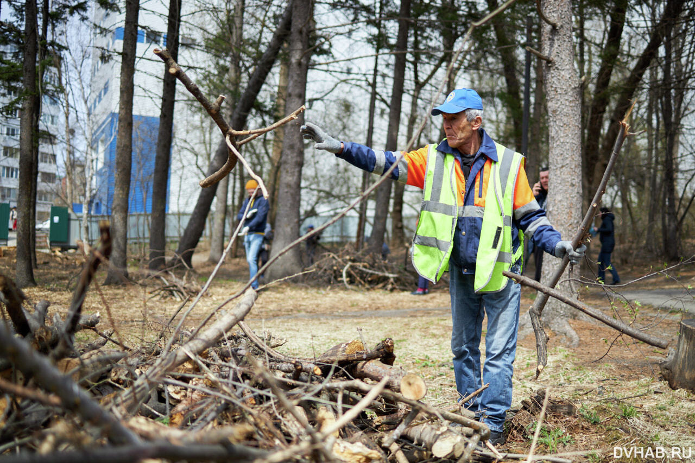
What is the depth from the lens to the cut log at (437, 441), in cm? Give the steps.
Edge pixels: (408, 427), (462, 453)
Physical span across the view ~ 29.0 cm
Apparent span = sqrt((462 - 408)**2 + (453 - 427)**2) = 60 px
Focal length ~ 500 px
Depth = focal length * physical span / apparent span = 500 * 29.0 / 60 = 241.7 cm
